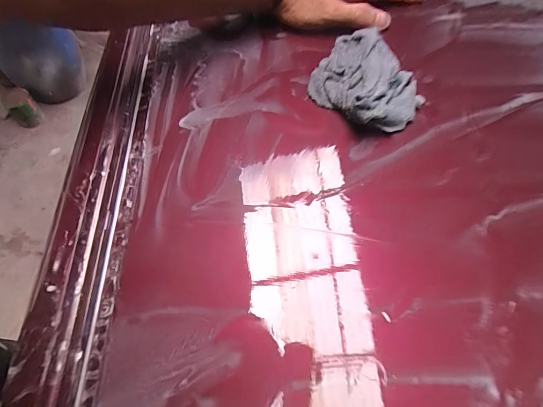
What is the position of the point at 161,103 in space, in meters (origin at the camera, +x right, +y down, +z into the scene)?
(-0.118, -0.108, 0.365)

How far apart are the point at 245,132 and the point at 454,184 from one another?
0.194 m

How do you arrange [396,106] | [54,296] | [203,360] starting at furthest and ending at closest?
1. [396,106]
2. [54,296]
3. [203,360]

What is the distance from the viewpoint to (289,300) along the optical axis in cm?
24.9

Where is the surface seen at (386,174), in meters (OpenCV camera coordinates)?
(0.100, -0.025, 0.293)

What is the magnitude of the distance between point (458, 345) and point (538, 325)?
6.2 centimetres

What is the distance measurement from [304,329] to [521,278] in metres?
0.173

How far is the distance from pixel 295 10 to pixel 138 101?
0.684 ft

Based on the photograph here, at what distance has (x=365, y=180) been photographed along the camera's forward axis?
0.297m

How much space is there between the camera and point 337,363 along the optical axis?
23.7cm

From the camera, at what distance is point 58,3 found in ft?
1.038

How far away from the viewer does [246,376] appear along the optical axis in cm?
24.1

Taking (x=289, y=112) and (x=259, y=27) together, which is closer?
(x=289, y=112)

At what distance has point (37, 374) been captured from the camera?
0.846 ft

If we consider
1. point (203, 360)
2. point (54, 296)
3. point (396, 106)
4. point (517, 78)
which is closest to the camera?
point (203, 360)

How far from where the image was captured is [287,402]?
23.2 cm

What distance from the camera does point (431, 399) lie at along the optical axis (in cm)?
22.9

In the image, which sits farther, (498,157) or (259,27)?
(259,27)

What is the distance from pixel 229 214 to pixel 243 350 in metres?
0.111

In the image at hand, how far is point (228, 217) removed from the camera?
294mm

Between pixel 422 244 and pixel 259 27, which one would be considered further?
pixel 259 27

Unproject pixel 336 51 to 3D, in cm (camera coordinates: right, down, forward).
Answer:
(6.7, -15.5, 34.7)

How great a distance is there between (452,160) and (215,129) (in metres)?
0.222
